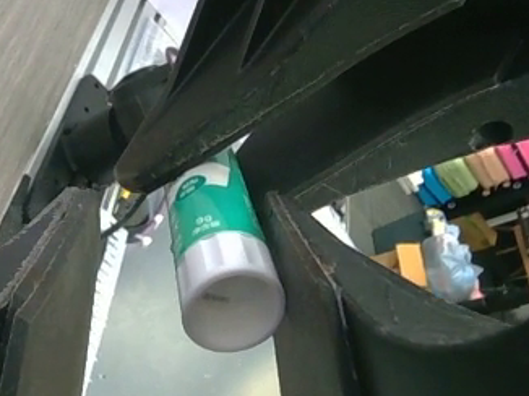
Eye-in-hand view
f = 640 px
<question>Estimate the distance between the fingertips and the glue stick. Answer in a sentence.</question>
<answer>The straight-line distance between the gripper tips and the glue stick is 4.0 cm.</answer>
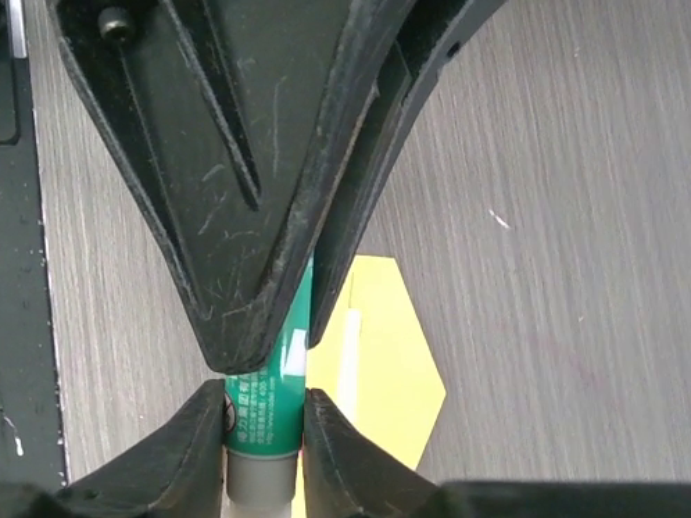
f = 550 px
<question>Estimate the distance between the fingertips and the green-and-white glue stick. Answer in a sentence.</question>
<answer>The straight-line distance between the gripper tips and the green-and-white glue stick is 2.2 cm.</answer>
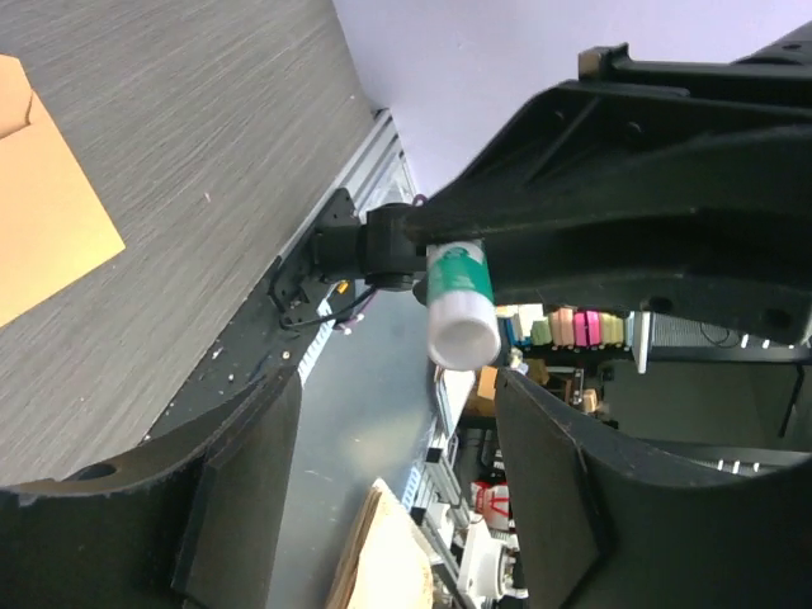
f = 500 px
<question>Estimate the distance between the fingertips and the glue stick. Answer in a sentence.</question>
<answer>The straight-line distance between the gripper tips and the glue stick is 3.0 cm.</answer>
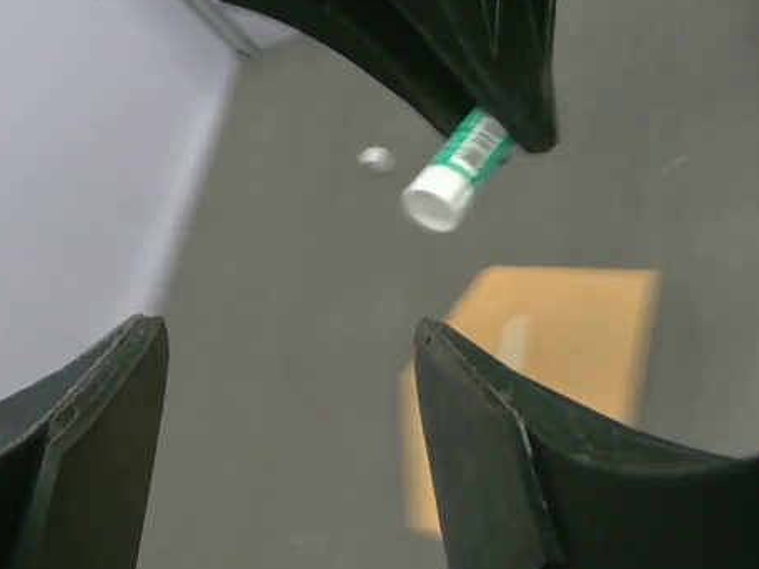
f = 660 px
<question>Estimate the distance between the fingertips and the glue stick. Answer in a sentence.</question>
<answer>The straight-line distance between the gripper tips and the glue stick is 7.7 cm.</answer>
